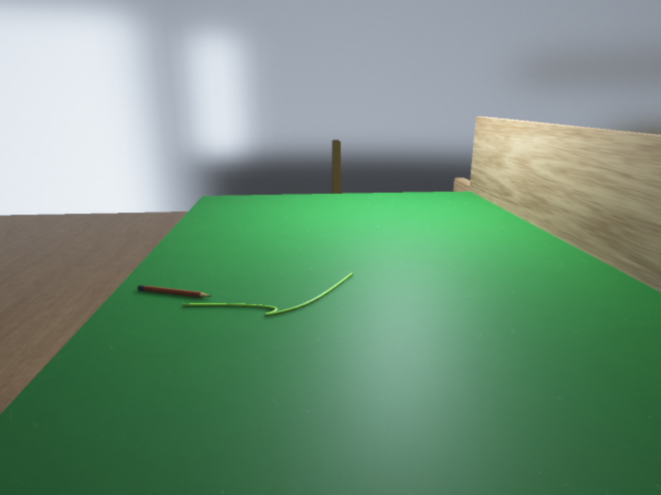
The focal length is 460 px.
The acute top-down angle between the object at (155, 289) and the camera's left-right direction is 15 degrees.
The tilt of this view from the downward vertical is 72 degrees.
